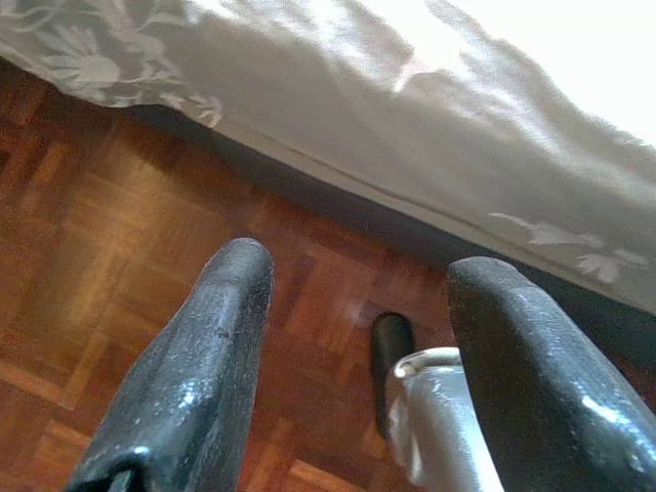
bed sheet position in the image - 429,133
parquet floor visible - YES
